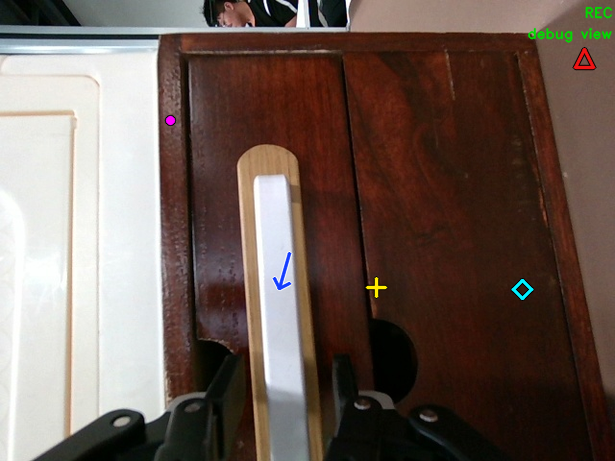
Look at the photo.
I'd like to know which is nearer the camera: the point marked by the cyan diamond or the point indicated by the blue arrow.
The point indicated by the blue arrow
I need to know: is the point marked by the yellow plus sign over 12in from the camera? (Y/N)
N
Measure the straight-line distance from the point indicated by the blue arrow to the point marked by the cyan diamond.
4.8in
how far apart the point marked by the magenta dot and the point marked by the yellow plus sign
5.0in
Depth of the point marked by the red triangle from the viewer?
7.0in
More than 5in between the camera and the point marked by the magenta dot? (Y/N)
Y
